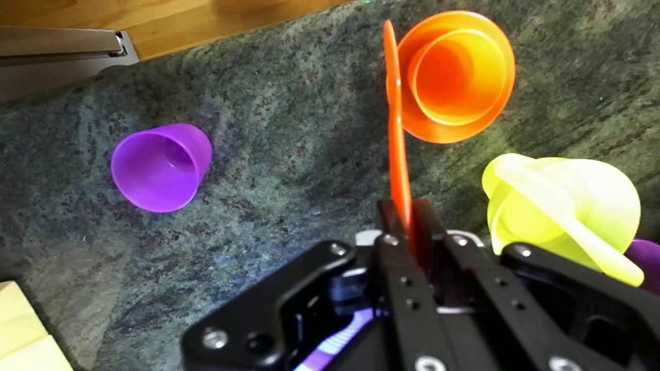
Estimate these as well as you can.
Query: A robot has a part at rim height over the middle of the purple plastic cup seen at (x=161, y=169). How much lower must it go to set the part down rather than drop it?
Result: 82 mm
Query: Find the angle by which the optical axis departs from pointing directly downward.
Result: 21 deg
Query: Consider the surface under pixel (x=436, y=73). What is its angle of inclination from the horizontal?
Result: 1 deg
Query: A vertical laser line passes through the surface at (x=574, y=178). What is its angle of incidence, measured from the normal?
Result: 8 deg
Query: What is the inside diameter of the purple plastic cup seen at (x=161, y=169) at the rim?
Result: 71 mm
